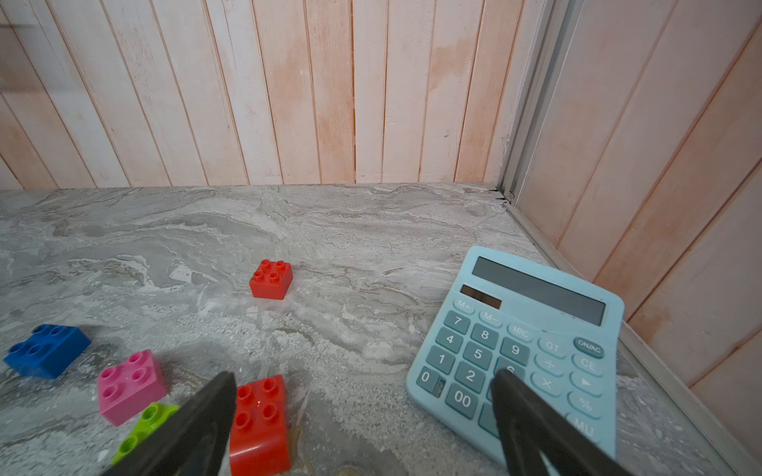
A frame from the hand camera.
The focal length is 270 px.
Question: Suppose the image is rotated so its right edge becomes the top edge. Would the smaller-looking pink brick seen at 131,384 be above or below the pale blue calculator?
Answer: below

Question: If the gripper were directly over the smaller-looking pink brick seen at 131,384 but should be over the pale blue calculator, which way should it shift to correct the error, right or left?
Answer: right

